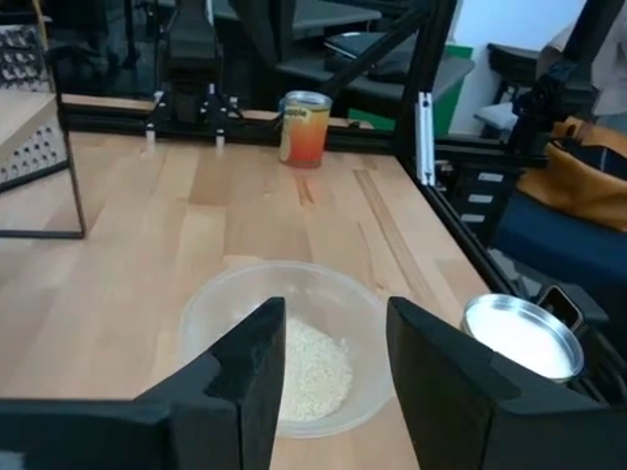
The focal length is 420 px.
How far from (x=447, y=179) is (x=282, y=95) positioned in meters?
0.420

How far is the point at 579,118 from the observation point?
52.49 inches

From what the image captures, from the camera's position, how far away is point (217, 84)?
0.646 metres

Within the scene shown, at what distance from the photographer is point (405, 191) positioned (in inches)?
24.73

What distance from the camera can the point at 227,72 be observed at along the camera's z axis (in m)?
0.986

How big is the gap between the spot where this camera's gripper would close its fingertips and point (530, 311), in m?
0.212

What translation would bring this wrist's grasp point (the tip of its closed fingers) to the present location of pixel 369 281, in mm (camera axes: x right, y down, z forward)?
(51, 27, 326)

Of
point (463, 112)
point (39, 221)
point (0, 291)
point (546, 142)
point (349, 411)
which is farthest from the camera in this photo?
point (463, 112)

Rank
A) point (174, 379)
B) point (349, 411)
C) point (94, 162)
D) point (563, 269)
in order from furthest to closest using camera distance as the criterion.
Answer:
point (563, 269) → point (94, 162) → point (349, 411) → point (174, 379)

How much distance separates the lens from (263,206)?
0.529m

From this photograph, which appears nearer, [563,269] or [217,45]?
[217,45]

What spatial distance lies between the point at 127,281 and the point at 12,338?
0.100 meters

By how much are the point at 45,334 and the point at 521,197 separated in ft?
4.553

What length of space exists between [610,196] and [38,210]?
139.2 cm

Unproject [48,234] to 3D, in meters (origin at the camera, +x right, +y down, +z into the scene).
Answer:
(-0.268, -0.001, 0.414)

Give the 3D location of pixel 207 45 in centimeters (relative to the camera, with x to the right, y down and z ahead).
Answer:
(-15.1, -26.9, 59.3)

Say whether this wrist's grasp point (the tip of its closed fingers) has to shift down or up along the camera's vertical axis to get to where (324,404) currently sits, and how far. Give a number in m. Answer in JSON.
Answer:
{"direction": "down", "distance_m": 0.097}

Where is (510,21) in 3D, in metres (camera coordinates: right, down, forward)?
(1.356, -1.477, 2.977)

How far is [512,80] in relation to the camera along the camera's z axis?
10.031 ft

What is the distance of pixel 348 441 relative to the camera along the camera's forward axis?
28.2cm

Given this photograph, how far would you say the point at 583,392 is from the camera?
0.353 meters

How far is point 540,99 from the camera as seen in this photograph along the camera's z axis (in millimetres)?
732

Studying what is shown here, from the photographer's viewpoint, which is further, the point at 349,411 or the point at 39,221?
the point at 39,221

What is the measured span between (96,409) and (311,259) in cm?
42.0

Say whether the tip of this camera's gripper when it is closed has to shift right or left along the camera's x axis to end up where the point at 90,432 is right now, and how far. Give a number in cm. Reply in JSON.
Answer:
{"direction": "left", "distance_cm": 2.4}

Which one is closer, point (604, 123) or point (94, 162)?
point (94, 162)

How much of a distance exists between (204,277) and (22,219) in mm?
214
